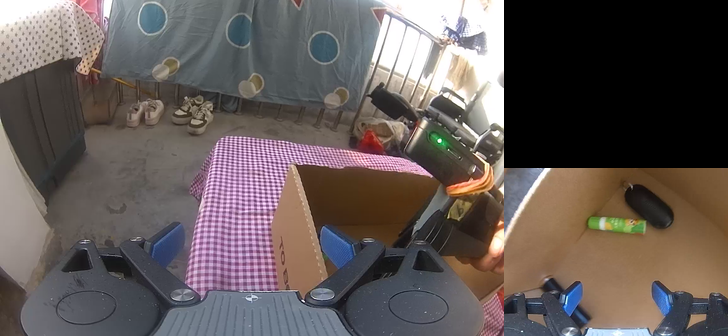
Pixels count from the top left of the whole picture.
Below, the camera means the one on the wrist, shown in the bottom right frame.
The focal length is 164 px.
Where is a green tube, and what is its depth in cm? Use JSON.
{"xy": [617, 225], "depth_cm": 17.4}
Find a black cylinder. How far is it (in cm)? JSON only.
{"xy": [580, 316], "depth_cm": 18.3}
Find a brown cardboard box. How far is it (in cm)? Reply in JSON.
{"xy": [579, 188], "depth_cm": 12.8}
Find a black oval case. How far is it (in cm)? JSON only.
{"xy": [650, 206], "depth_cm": 16.6}
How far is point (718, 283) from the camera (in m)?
0.161
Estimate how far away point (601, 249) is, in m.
0.191
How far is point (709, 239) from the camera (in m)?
0.164
